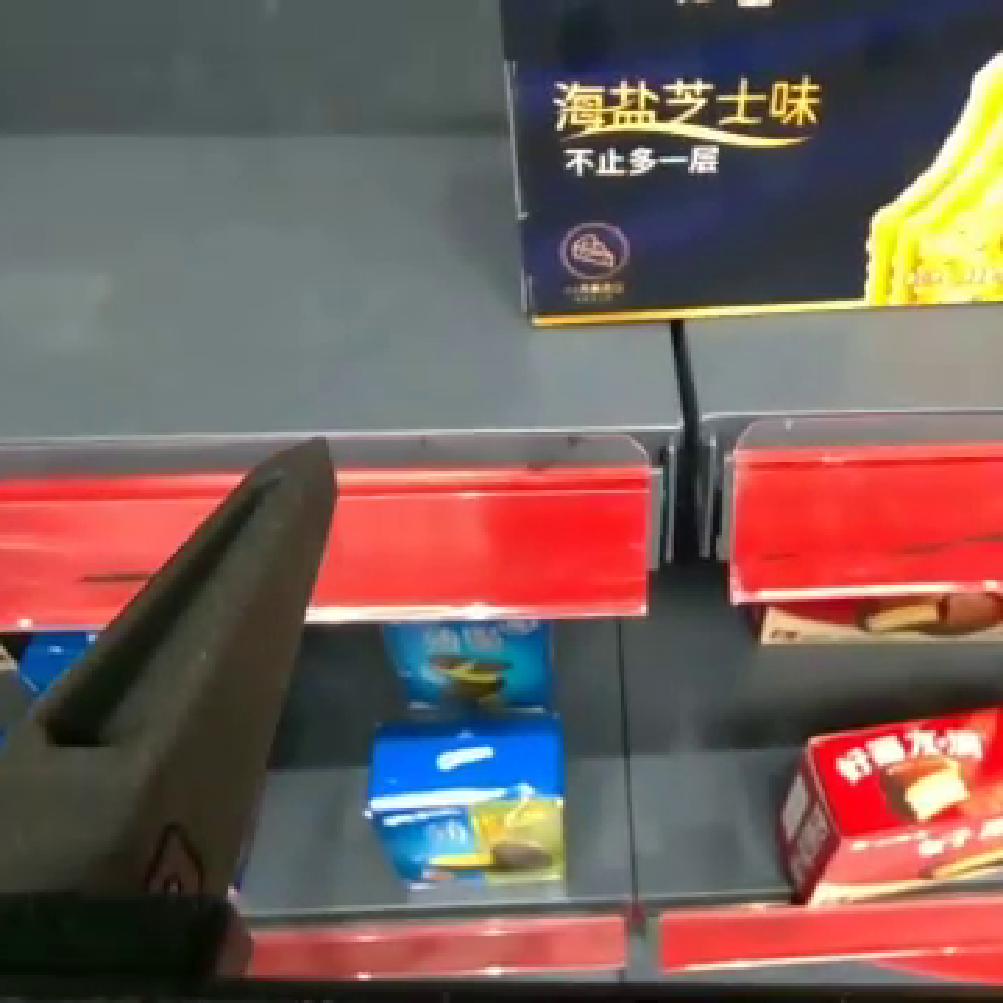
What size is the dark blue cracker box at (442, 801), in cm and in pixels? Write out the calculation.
Real size ≈ 9.5 cm
Edges: (368, 805), (560, 797)
Size in the image = √((560 − 368)² + (805 − 797)²) = 192 px
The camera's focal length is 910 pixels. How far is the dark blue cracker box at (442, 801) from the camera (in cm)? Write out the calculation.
Depth = focal length × real size ÷ size in the image = 910 × 9.5 ÷ 192 = 45.0 cm
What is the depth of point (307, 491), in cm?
11.1
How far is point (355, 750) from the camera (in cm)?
58.1
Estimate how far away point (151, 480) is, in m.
0.217
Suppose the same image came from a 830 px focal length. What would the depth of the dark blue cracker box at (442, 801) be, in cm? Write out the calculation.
Depth = focal length × real size ÷ size in the image = 830 × 9.5 ÷ 192 = 41.1 cm
